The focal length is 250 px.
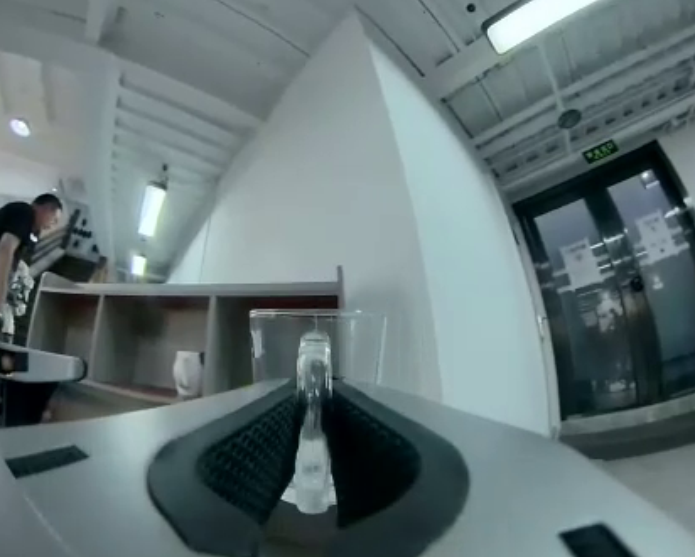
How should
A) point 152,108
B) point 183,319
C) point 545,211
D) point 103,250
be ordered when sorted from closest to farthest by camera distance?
point 183,319, point 152,108, point 545,211, point 103,250

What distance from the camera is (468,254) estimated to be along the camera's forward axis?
76.3cm

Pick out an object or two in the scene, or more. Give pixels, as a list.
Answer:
- handle [312,421]

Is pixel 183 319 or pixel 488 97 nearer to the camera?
pixel 183 319

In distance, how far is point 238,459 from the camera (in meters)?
0.068

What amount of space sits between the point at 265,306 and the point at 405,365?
0.305m

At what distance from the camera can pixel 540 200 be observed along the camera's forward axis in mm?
2553

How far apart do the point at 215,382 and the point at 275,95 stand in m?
1.870

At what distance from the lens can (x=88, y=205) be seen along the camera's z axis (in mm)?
2065

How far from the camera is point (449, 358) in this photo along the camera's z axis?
0.501 metres

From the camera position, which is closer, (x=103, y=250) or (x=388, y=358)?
(x=388, y=358)

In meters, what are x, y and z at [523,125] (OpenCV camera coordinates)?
(1.464, -1.182, 1.662)

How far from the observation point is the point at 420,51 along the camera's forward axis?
1.270 meters

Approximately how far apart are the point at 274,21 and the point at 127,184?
93.26 inches

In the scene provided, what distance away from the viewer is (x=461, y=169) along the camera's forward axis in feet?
3.667

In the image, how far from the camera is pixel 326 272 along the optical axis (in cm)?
73.3

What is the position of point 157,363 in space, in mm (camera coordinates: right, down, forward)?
(-466, 226, 531)

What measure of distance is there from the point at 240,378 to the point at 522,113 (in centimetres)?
239.8
